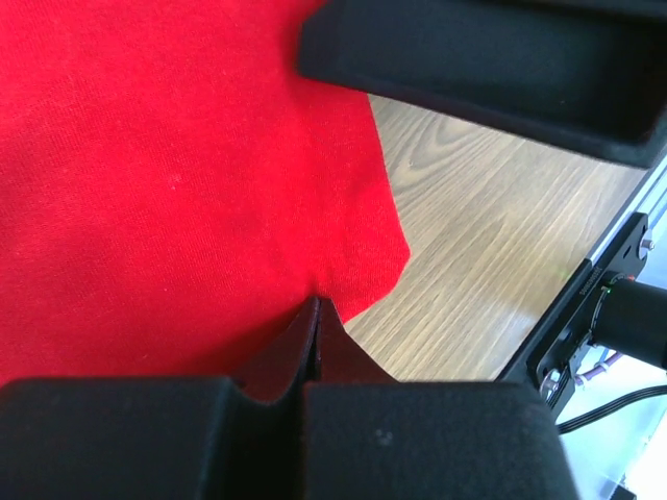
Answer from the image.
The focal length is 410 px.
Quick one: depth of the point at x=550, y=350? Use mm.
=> Somewhere near 321 millimeters.
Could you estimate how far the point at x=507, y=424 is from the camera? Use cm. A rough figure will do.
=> The point at x=507, y=424 sits about 3 centimeters away.
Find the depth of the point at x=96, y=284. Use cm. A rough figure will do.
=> About 10 centimeters.
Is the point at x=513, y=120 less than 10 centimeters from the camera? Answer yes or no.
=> Yes
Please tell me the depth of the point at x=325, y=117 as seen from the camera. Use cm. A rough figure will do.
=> 12 centimeters from the camera.
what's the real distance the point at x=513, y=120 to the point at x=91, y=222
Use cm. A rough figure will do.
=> Around 9 centimeters.
